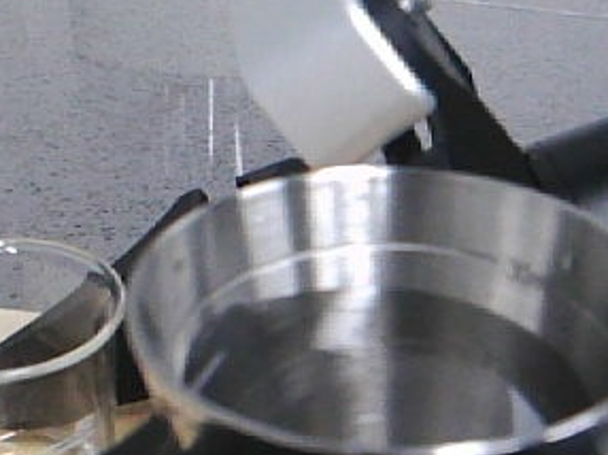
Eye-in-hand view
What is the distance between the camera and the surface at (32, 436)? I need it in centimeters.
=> Relative to the camera, the surface at (32, 436) sits at a depth of 23.2 centimeters.
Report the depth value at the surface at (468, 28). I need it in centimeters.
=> The surface at (468, 28) has a depth from the camera of 62.9 centimeters.
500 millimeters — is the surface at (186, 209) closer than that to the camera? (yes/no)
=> Yes.
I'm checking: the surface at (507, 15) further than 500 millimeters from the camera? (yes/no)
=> Yes.
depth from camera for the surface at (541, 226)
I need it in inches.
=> The estimated depth of the surface at (541, 226) from the camera is 4.4 inches.
